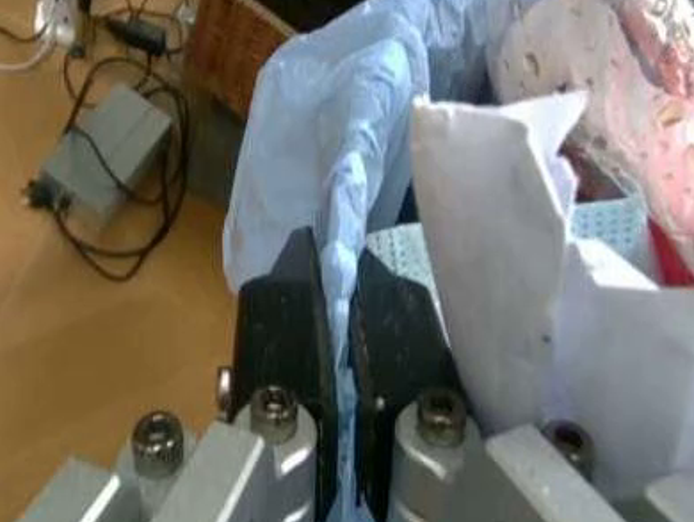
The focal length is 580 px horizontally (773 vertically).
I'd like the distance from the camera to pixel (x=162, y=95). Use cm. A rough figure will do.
117 centimetres
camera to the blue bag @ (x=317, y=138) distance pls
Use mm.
129 millimetres
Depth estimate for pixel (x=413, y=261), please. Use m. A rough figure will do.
0.14 metres
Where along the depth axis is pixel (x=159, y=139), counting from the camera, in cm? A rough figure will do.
106 centimetres
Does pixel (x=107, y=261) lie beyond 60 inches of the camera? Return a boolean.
False
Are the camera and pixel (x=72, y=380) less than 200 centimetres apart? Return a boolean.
True
